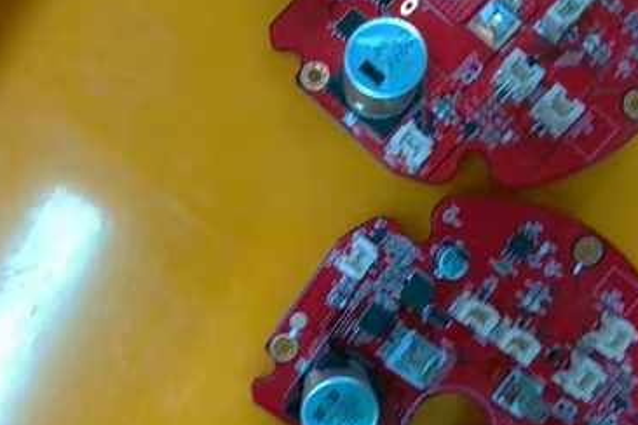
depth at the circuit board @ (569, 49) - 14 cm
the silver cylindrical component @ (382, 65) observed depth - 13 cm
